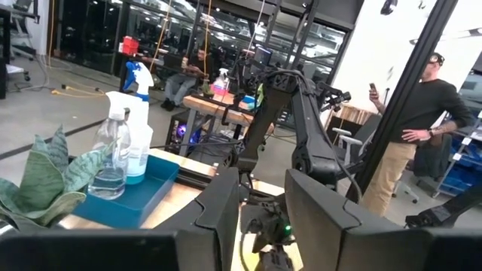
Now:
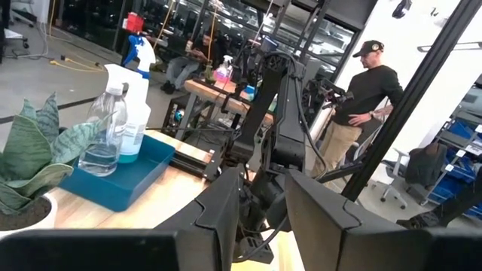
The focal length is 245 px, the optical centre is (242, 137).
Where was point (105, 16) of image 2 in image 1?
[101, 42]
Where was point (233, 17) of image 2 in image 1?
[225, 30]
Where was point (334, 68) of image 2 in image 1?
[330, 69]
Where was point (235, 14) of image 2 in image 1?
[227, 27]
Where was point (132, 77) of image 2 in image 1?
[132, 101]
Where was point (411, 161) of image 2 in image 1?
[417, 154]
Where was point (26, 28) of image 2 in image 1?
[27, 61]
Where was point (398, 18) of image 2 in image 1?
[386, 15]
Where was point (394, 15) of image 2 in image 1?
[382, 12]
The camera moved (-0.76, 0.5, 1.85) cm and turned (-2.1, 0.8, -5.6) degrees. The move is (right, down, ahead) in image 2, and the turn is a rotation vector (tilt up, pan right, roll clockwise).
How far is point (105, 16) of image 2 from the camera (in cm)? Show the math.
Match in image 1: (101, 42)
Lens distortion: small
With the camera's turn undone = (101, 42) rotated by (2.1, -0.8, 5.6) degrees = (105, 17)
Parallax in y = 17 − 16 = 1 px, too small to triangulate
Depth ≈ 468.6 cm
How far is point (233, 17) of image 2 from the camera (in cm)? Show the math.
Match in image 1: (225, 30)
Lens distortion: small
With the camera's turn undone = (225, 30) rotated by (2.1, -0.8, 5.6) degrees = (232, 18)
Parallax in x = 232 − 233 = -1 px, too small to triangulate
Depth ≈ 443.4 cm
